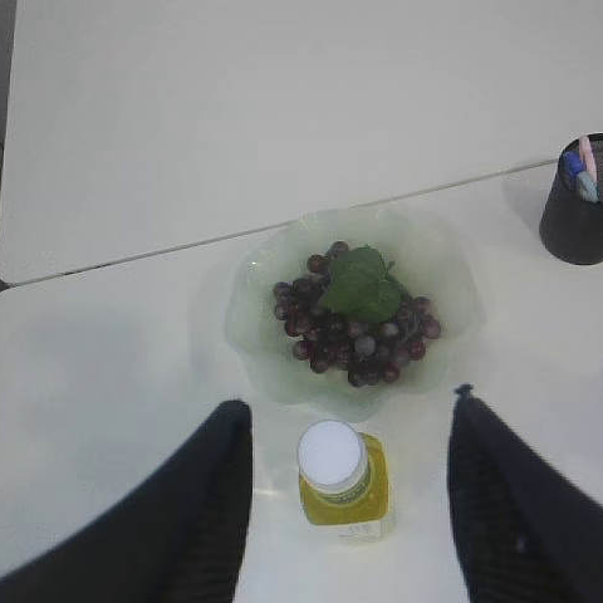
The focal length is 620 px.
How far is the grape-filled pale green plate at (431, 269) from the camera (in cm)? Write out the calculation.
Physical size ≈ 23.2 cm
Opposite edges: (242, 359), (463, 259)
Size in pixels = √((463 - 242)² + (359 - 259)²) = 243 px
Distance = focal length × physical size / size in pixels = 620 × 23.2 / 243 = 59.2 cm
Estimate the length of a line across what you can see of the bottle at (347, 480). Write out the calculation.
Physical size ≈ 6.0 cm
Opposite edges: (299, 486), (388, 476)
Size in pixels = √((388 - 299)² + (486 - 476)²) = 90 px
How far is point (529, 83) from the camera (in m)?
0.742
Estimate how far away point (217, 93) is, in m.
0.792
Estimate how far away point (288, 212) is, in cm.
69.1
